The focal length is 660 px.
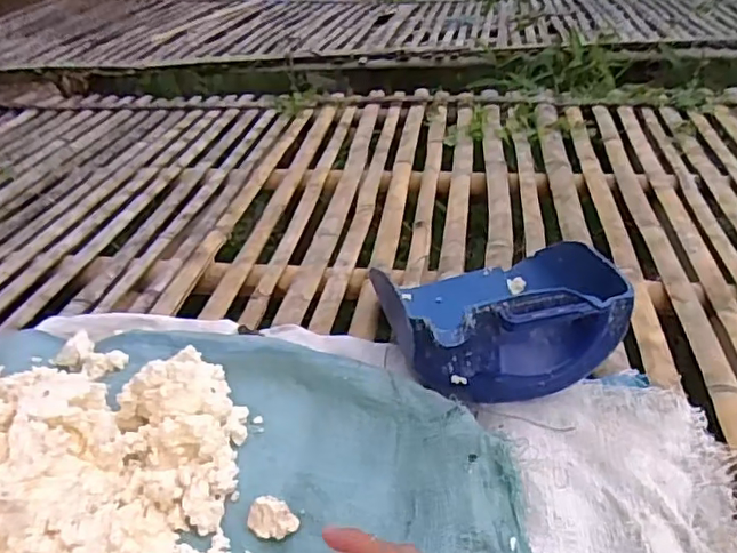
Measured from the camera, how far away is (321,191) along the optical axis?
55.39 inches

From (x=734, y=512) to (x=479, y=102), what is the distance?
129.3 cm

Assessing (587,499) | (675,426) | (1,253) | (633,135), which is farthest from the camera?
(633,135)

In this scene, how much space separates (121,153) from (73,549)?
1.228 meters

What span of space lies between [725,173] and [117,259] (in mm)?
1201

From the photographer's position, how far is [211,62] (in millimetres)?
2439

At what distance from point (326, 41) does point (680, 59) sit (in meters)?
1.247

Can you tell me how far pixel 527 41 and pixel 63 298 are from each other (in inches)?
69.59

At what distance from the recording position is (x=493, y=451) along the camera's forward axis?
704 millimetres

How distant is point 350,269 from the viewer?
3.748ft

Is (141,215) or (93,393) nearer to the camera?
(93,393)

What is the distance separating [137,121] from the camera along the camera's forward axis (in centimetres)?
184.3

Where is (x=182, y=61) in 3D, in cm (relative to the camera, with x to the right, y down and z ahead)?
(-70.8, -81.9, 252.1)

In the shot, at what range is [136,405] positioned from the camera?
804 millimetres

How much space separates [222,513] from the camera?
706 mm

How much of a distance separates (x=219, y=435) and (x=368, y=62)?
1758 mm

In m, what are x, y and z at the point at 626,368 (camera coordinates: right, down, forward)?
(0.339, 0.121, 0.870)

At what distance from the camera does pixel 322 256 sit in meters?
1.188

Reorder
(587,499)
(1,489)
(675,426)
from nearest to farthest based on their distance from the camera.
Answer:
(1,489)
(587,499)
(675,426)

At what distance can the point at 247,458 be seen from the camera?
2.538 ft

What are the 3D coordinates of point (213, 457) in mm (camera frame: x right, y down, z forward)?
(-175, 204, 747)

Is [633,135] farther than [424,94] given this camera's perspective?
No
